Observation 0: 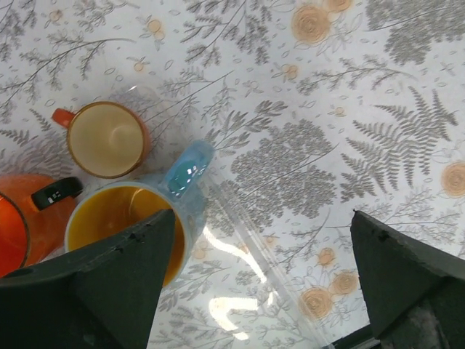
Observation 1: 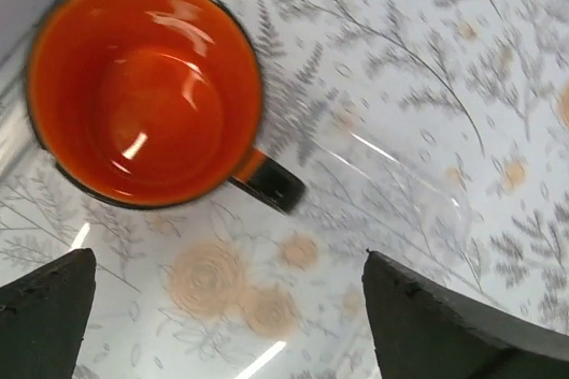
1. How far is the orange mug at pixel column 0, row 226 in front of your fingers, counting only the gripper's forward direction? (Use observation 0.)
77 millimeters
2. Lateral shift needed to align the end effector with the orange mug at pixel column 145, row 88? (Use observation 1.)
left 45 millimeters
